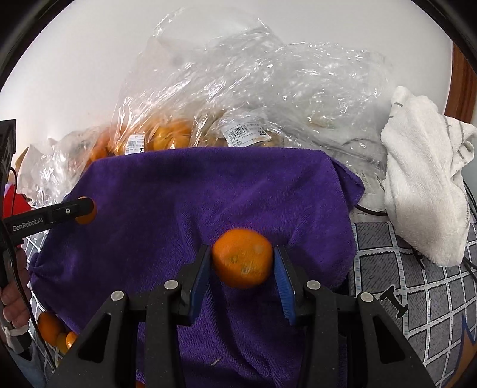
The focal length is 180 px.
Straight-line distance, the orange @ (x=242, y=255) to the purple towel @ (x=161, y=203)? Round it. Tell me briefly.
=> Somewhere around 5 inches.
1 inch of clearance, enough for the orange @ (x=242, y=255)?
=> No
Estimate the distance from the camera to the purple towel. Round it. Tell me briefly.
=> Its depth is about 7 inches.
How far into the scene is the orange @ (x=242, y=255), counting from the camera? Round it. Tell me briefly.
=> About 4 inches from the camera.
